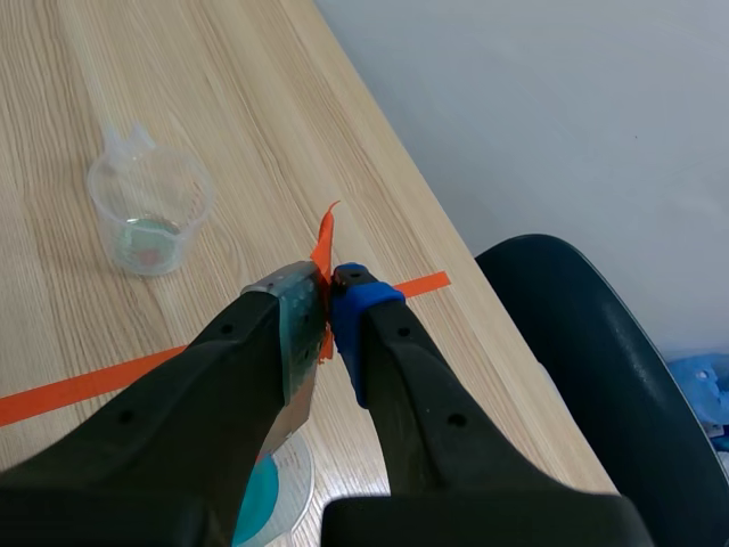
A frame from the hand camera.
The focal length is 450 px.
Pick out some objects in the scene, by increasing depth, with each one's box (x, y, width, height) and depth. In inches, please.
orange tape strip: [0, 202, 450, 224], 12.8 in
clear plastic measuring cup: [232, 432, 82, 115], 12.9 in
clear plastic measuring cup: [87, 125, 126, 151], 17.5 in
dark green chair: [476, 235, 253, 312], 21.9 in
blue plastic bag: [669, 353, 60, 72], 66.1 in

